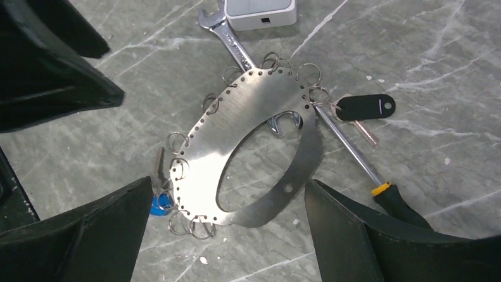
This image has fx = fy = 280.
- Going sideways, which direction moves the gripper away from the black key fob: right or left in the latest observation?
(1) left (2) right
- (1) left
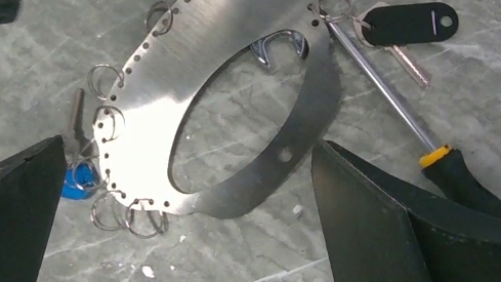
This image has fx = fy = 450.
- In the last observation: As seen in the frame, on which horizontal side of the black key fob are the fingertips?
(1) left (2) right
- (1) left
